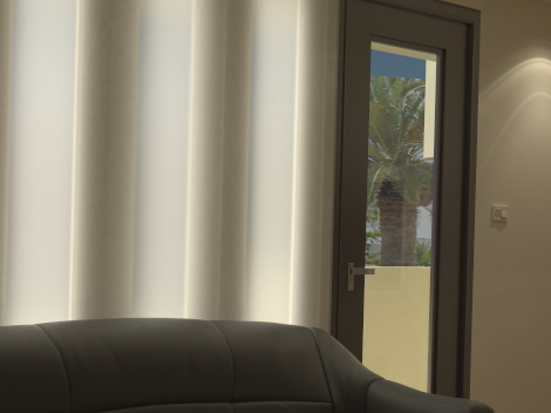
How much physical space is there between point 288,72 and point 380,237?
0.98 m

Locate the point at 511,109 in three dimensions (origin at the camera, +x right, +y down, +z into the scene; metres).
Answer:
(1.27, -0.52, 5.64)

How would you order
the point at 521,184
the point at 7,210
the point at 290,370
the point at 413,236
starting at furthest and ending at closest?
the point at 521,184 → the point at 413,236 → the point at 290,370 → the point at 7,210

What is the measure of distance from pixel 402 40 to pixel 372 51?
0.20m

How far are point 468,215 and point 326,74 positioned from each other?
118cm

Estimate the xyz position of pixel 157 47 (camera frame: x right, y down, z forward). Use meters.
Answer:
(-0.47, -0.63, 4.19)

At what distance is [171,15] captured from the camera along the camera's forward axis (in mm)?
4235

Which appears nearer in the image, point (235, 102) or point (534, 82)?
point (235, 102)

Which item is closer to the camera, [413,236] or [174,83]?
[174,83]

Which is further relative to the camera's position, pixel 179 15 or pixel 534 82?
pixel 534 82

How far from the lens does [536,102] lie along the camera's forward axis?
5775 millimetres

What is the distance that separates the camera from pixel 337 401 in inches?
165

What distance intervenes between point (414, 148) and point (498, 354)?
48.6 inches

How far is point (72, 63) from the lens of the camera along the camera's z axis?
12.9 feet

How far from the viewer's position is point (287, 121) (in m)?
4.61

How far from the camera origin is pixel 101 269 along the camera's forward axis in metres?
4.00

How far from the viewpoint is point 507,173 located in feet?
18.4

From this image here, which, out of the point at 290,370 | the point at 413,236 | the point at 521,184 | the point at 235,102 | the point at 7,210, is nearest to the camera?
the point at 7,210

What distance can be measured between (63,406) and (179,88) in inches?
57.1

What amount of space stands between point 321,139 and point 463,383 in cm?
157

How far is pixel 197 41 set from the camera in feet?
14.1

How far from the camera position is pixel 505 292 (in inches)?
220

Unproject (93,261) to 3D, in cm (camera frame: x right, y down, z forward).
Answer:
(-70, 21, 398)
